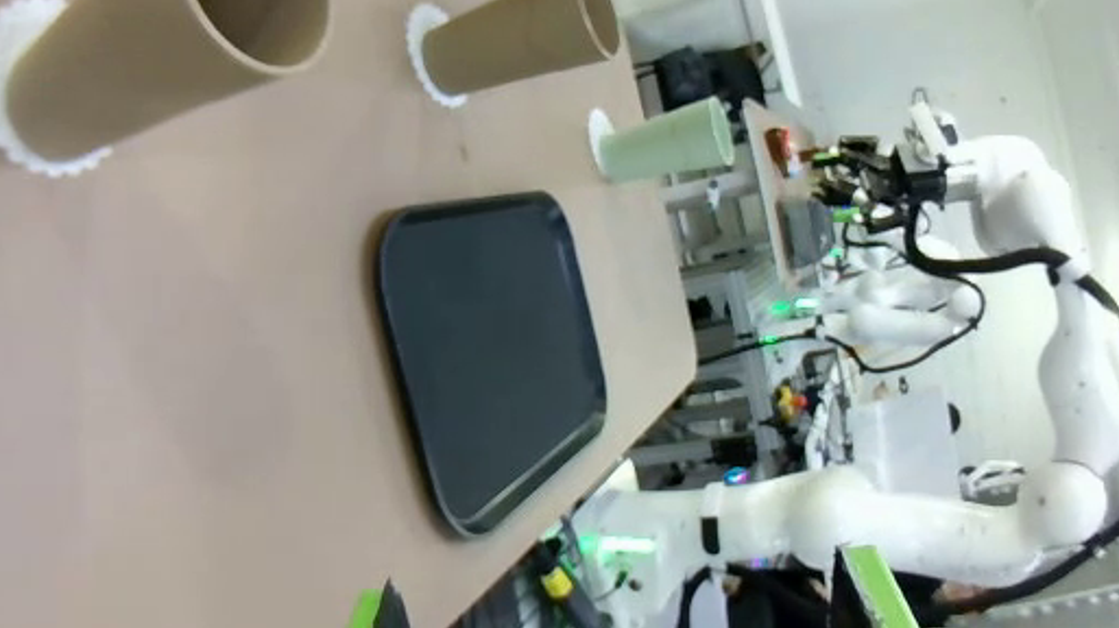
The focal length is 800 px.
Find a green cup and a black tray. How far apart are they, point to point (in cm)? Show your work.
Green cup: at (690, 138), depth: about 95.7 cm
Black tray: at (485, 308), depth: about 68.5 cm
Offset across the image: about 29.6 cm
Depth offset = 95.7 - 68.5 = 27.2 cm
Total distance = sqrt(offset across the image^2 + depth offset^2) = sqrt(29.6^2 + 27.2^2) = 40.2 cm
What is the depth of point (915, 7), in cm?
438.4
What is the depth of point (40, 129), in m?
0.303
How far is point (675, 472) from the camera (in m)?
2.992
